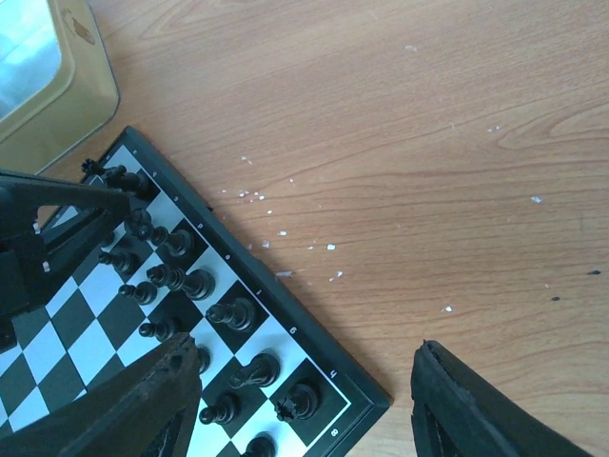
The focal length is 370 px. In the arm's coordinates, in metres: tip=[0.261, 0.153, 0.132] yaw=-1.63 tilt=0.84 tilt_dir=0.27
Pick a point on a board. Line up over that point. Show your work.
Board: at (79, 340)
Going straight down, the gripper lands at: (387, 347)
Offset right in the picture ≈ -0.210 m
Offset up in the picture ≈ 0.004 m
Picture right, in the arm's axes = (cos(yaw), sin(yaw)) = (cos(-1.63), sin(-1.63)) = (-0.059, -0.998)
Picture up, in the arm's axes = (-sin(yaw), cos(yaw)) = (0.998, -0.059)
Move = offset right × picture right + offset up × picture up = -0.210 × (-0.059, -0.998) + 0.004 × (0.998, -0.059) = (0.016, 0.209) m
Target = tip + move = (0.261, 0.153) + (0.016, 0.209) = (0.277, 0.362) m
Distance to move = √(0.016² + 0.209²) = 0.210 m
Lined up to begin with (within 0.02 m)? 0.210 ≥ 0.02, so no
